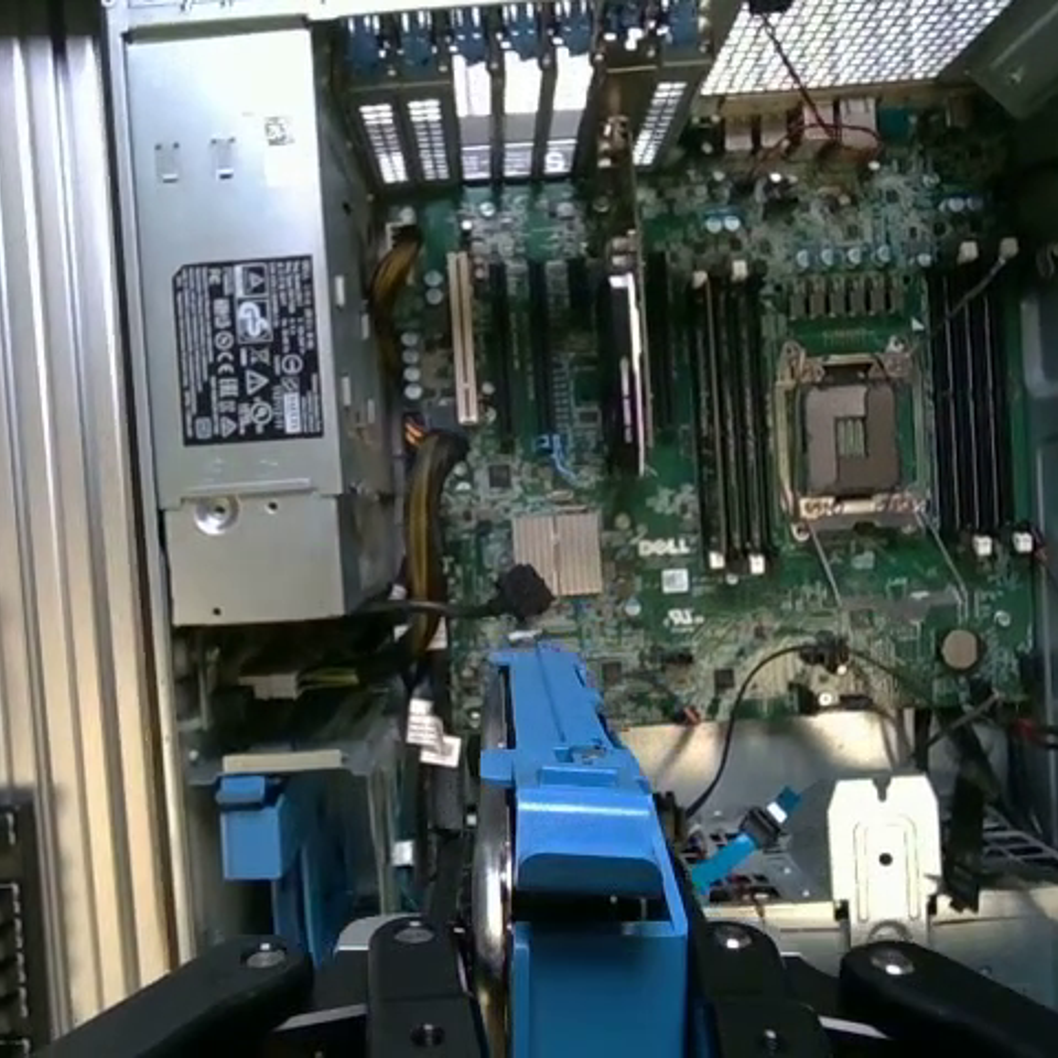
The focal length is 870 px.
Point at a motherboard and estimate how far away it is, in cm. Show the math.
Position in the image: (768, 461)
Edge pixels: (697, 127), (735, 688)
Span in the image = √((735 - 697)² + (688 - 127)²) = 562 px
Physical span ≈ 29.1 cm
Distance = focal length × physical span / span in the image = 870 × 29.1 / 562 = 45.0 cm
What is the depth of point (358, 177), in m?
0.392
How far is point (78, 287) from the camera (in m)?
0.481
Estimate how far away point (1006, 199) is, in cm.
44.3
